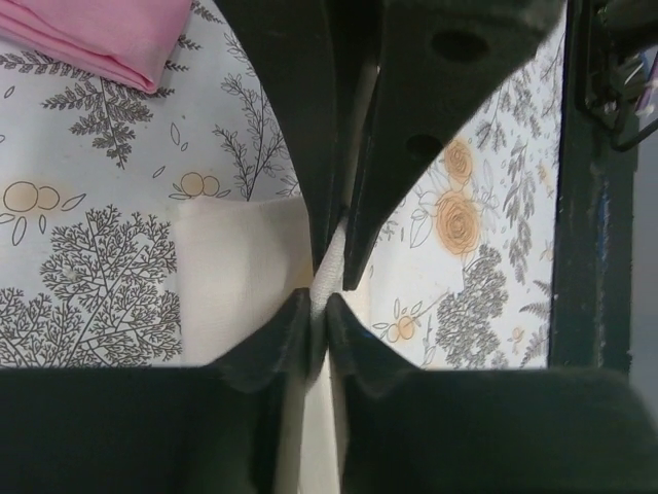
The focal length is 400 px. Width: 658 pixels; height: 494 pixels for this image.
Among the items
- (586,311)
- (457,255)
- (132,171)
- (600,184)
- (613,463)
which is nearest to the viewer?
(613,463)

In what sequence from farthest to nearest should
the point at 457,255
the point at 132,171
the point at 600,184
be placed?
1. the point at 600,184
2. the point at 457,255
3. the point at 132,171

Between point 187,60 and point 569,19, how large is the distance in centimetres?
36.4

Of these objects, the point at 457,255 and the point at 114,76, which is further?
the point at 457,255

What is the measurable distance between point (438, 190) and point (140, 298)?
0.179 metres

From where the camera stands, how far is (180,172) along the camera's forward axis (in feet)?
0.552

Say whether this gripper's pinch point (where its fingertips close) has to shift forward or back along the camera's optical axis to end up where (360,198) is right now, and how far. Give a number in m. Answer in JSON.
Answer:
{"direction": "back", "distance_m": 0.041}

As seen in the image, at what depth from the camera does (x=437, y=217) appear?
0.806 feet

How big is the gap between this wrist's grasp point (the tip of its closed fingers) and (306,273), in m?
0.021

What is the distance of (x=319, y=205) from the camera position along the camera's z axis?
0.384ft

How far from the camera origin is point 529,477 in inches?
1.13

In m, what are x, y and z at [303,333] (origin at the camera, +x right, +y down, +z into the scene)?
(-0.005, 0.022, 0.108)

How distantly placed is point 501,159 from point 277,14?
261 millimetres

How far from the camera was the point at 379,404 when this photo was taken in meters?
0.043

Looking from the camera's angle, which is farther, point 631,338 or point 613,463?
point 631,338

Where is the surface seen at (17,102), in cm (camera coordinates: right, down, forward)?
(-10.7, -5.2, 14.1)

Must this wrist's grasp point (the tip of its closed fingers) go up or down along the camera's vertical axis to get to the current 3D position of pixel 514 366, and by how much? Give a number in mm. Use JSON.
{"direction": "down", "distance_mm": 61}

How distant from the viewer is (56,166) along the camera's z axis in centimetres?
14.5

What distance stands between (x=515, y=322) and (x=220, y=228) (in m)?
0.216

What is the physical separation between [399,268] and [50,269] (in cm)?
16.3

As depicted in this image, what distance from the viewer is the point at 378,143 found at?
0.090 meters

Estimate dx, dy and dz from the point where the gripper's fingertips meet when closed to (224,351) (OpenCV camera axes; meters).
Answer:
(-0.036, 0.021, 0.008)

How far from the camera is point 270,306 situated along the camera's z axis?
16.3 cm

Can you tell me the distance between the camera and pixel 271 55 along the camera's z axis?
74 mm

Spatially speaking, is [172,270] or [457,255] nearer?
[172,270]

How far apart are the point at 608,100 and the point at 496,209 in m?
0.207

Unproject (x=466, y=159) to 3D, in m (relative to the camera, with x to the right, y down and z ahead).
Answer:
(0.096, -0.060, 0.265)
